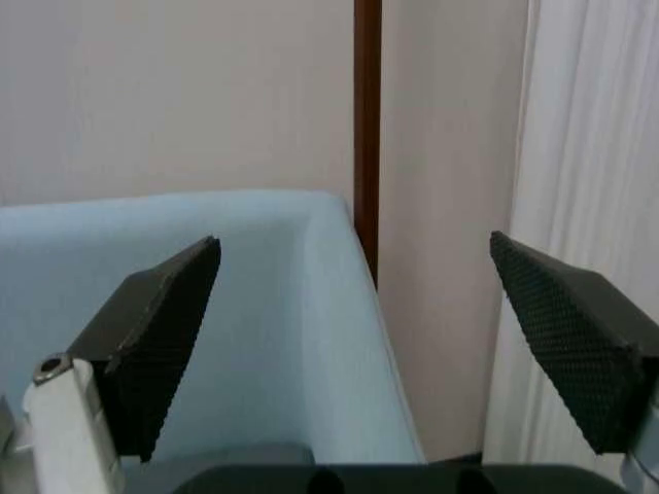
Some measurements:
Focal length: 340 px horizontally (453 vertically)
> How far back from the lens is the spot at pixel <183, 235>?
The camera is 43.6 cm from the spot at pixel <183, 235>.
